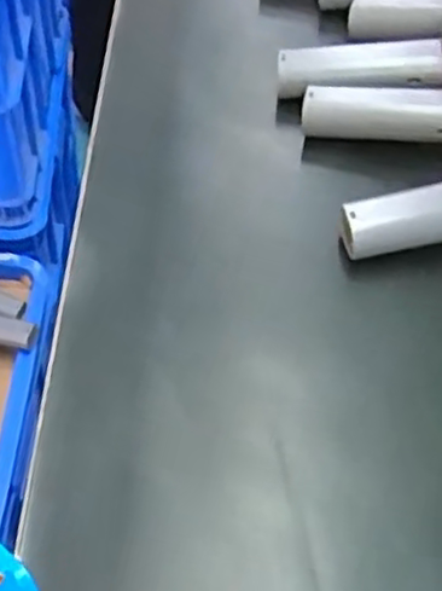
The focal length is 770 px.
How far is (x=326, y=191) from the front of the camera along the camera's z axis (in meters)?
0.480

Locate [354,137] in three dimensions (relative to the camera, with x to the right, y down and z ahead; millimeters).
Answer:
(84, -97, 502)

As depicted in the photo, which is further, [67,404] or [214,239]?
[214,239]

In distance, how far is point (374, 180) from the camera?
48.3cm

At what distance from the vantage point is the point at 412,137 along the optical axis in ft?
1.608

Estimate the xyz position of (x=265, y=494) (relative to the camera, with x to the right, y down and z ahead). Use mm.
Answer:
(21, 96, 359)

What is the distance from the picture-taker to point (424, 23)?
53.4cm

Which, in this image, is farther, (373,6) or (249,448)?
(373,6)

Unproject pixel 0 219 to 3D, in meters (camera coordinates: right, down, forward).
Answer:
(-0.273, -0.090, 0.993)

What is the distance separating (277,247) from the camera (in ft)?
1.473

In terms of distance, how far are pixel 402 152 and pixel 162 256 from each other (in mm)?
168

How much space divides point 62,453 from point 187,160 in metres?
0.207

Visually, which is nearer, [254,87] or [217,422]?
[217,422]

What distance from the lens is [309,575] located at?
1.084ft

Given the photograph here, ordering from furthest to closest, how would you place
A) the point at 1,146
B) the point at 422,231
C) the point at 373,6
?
1. the point at 1,146
2. the point at 373,6
3. the point at 422,231

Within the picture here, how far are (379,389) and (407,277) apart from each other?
0.072 metres

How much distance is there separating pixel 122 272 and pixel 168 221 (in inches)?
1.77

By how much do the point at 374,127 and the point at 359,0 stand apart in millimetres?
132

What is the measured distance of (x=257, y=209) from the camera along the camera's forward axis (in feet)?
1.537

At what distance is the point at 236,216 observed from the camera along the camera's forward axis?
464 millimetres

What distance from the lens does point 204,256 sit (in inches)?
17.53

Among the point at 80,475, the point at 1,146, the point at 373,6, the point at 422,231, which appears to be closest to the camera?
the point at 80,475

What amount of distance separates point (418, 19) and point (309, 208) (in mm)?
167
